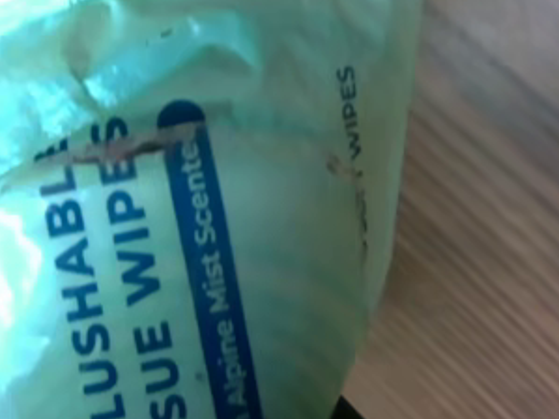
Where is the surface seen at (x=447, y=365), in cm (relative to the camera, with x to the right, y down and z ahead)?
(3.9, 3.7, 15.9)

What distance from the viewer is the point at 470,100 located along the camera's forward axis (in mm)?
143

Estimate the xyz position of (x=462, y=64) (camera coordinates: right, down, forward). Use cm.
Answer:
(4.0, -3.2, 14.1)

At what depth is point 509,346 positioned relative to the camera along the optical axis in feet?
0.512

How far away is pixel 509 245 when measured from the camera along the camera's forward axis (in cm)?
15.0

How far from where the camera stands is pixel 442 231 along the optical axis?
151 millimetres

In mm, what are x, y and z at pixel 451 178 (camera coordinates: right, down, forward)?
(38, -7, 148)

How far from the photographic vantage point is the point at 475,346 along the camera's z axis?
15.7 cm

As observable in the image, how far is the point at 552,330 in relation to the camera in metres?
0.154

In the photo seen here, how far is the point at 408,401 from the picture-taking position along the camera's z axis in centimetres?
16.3

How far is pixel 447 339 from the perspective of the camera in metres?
0.158

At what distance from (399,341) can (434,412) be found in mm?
20

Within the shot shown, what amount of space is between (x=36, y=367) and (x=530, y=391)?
0.439ft

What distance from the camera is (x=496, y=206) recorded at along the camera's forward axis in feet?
0.487
